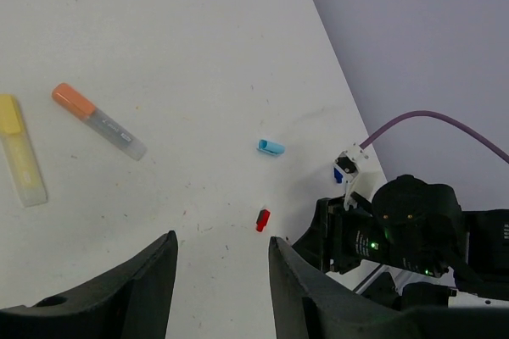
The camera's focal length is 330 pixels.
Question: If the image were rotated 180 degrees in its own plane, which side of the orange cap @ <64, 95> would the light blue cap @ <266, 146> be on, left or right?
Answer: left

Question: If you reflected this image in a mirror held along its side edge, would the reflection show the orange cap @ <64, 95> to the right or left of the light blue cap @ <266, 146>?
Answer: right

Question: If you slide a card upward over the picture from the bottom, which of the light blue cap @ <266, 146> or the orange cap @ <64, 95> disappears sooner?
Answer: the light blue cap

